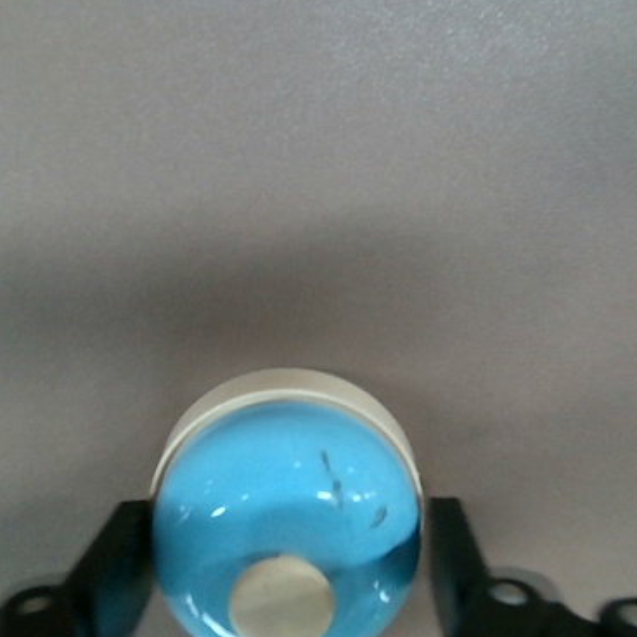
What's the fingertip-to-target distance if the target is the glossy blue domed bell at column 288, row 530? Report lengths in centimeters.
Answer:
about 4.2 centimeters
